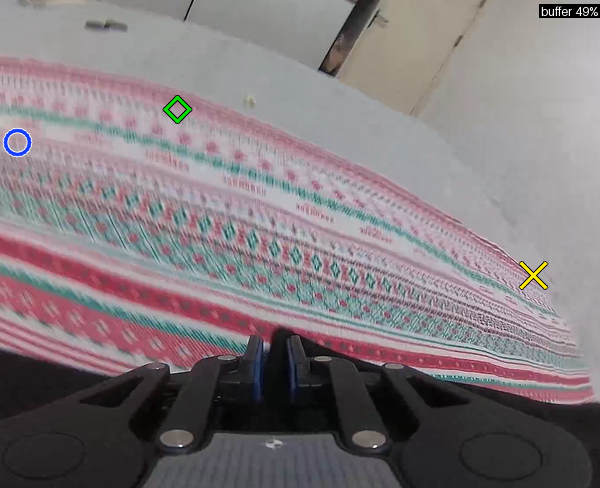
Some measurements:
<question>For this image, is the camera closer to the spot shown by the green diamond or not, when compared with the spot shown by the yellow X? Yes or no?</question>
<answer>yes</answer>
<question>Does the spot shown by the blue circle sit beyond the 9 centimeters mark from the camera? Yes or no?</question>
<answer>yes</answer>
